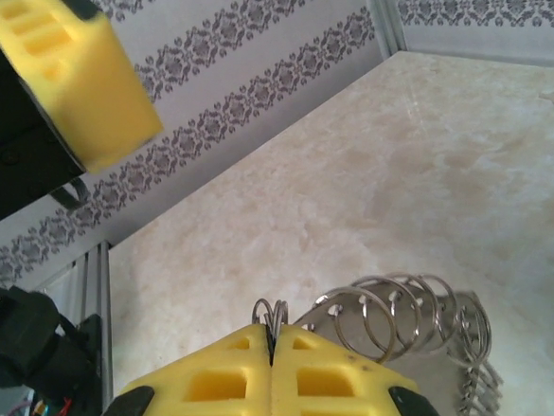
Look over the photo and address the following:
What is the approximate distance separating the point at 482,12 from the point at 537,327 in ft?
1.70

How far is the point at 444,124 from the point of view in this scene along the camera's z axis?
1.711ft

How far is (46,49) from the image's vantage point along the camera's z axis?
85 mm

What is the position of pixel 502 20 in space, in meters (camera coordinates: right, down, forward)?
(0.346, -0.288, 0.569)

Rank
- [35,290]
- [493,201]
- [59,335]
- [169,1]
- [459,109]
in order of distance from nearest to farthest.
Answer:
[493,201] → [59,335] → [459,109] → [169,1] → [35,290]

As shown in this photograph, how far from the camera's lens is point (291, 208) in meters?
0.54

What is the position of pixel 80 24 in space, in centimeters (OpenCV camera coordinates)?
(-4.8, -4.5, 8.9)

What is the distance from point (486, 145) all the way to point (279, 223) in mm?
280

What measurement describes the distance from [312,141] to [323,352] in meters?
0.60

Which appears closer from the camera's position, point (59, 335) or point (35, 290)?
point (59, 335)

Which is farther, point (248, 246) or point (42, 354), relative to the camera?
point (248, 246)

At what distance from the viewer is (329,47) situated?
2.496ft

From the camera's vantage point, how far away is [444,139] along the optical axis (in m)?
0.50

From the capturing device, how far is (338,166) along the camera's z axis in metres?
0.56

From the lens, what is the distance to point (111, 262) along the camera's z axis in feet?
2.18

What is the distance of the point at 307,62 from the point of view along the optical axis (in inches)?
29.77

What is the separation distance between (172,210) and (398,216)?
0.43 metres
